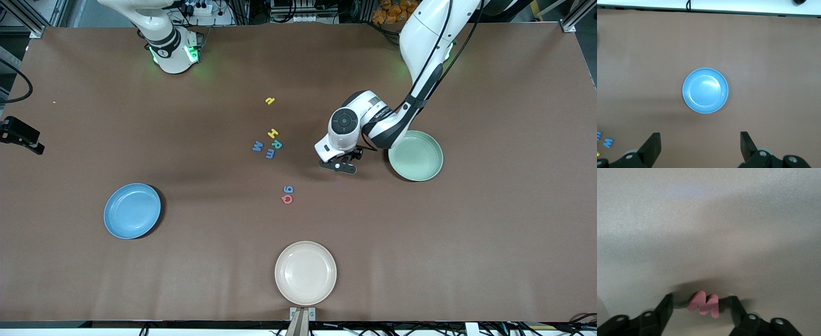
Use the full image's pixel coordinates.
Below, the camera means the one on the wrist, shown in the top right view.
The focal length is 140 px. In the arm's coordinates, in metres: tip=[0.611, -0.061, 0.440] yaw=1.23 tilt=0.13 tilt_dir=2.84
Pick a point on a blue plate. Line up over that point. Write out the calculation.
Blue plate: pixel (705, 90)
Spot straight below the gripper: (707, 99)
Gap right in the image ≈ -0.004 m
Gap up in the image ≈ 0.039 m
Image right, in the arm's axes = (cos(yaw), sin(yaw)) = (cos(1.23), sin(1.23)) = (0.334, 0.942)
Image up, in the arm's axes = (-sin(yaw), cos(yaw)) = (-0.942, 0.334)
Move = gap right * image right + gap up * image up = -0.004 * (0.334, 0.942) + 0.039 * (-0.942, 0.334) = (-0.038, 0.009) m
New position = tip + move = (0.611, -0.061) + (-0.038, 0.009) = (0.573, -0.052) m
Length of the move = sqrt((-0.038)^2 + 0.009^2) = 0.039 m
Lined up before the move (within 0.02 m)? 0.039 >= 0.02, so no
